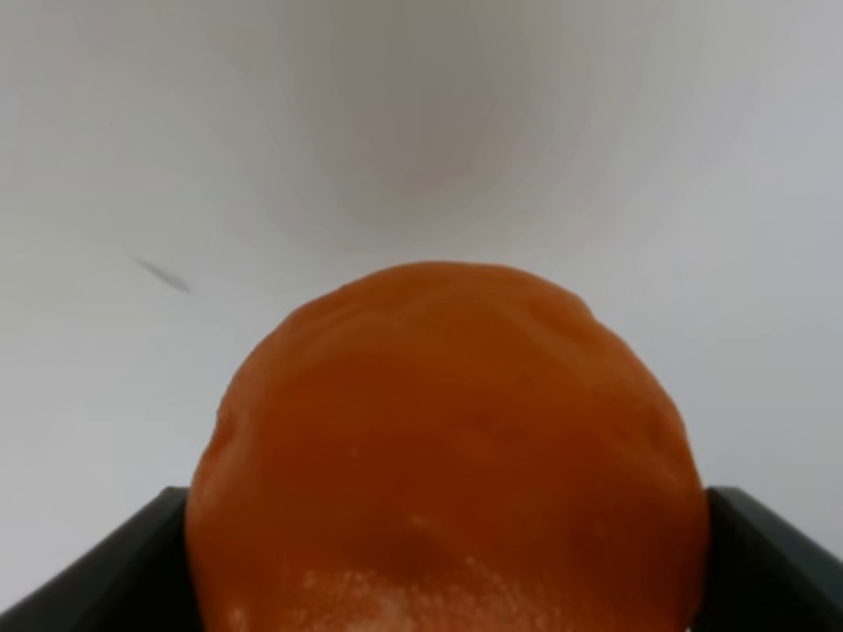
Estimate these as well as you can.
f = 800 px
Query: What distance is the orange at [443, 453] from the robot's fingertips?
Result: 1.6 inches
